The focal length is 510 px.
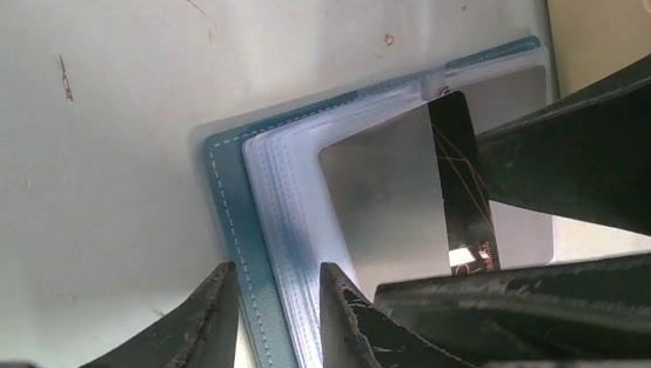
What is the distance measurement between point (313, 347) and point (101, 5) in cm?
11.8

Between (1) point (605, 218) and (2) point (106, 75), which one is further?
(1) point (605, 218)

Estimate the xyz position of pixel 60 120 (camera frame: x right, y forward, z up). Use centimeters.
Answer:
(-6.4, 11.8, 1.5)

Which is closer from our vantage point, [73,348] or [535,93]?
[73,348]

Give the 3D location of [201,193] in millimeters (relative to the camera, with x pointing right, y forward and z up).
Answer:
(-36, 142, -3)

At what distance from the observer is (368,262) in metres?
0.166

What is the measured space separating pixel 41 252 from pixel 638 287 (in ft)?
0.427

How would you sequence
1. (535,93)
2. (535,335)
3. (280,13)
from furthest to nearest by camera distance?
1. (535,93)
2. (280,13)
3. (535,335)

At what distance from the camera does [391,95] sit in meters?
0.174

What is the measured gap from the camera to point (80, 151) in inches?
4.77

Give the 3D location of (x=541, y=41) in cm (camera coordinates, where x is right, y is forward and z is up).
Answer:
(9.1, 22.6, 6.0)

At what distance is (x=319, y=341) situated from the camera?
0.165 meters

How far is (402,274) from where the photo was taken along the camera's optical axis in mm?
170

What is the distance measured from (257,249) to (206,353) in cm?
6.8

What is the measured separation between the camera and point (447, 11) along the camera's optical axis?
19.1 cm

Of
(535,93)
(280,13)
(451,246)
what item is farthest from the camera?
(535,93)

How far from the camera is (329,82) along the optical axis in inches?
6.45

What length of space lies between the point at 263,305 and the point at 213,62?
0.243ft

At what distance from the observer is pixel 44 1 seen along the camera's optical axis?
113 millimetres

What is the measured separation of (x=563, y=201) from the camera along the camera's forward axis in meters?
0.178

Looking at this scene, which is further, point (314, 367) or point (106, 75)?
point (314, 367)

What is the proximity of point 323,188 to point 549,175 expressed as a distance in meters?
0.076
